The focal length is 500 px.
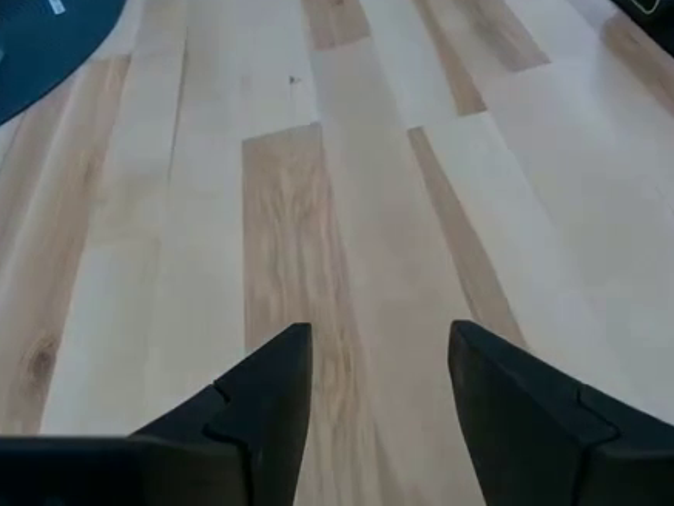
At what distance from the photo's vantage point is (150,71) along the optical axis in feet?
1.187

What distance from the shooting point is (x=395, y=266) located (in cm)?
21.3

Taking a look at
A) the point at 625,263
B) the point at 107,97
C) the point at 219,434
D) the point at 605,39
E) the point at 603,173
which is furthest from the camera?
the point at 107,97

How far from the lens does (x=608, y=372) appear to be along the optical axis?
0.551 ft

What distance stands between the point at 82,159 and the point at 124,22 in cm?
18.0

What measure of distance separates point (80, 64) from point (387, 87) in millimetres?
256

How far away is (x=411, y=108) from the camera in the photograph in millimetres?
276

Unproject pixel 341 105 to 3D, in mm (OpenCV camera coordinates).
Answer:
(3, -85, 291)

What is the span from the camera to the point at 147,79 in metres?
0.356

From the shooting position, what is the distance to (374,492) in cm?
15.9

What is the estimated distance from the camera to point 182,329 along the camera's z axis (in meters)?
0.215

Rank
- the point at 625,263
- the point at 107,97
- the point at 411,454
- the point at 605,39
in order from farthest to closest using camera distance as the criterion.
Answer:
1. the point at 107,97
2. the point at 605,39
3. the point at 625,263
4. the point at 411,454

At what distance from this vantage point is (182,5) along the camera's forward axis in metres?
0.423

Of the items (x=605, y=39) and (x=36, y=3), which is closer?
(x=605, y=39)

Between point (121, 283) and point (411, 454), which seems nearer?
point (411, 454)

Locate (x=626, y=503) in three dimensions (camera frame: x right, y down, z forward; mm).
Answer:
(30, 26, 51)

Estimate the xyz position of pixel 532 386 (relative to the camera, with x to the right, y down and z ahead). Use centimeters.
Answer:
(2.9, 2.0, 7.3)

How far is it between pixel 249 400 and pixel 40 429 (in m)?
0.175

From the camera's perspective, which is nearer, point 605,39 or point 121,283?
point 121,283

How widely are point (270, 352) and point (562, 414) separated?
4.7 centimetres

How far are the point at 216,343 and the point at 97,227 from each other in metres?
0.112

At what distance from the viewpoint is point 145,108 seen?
332mm
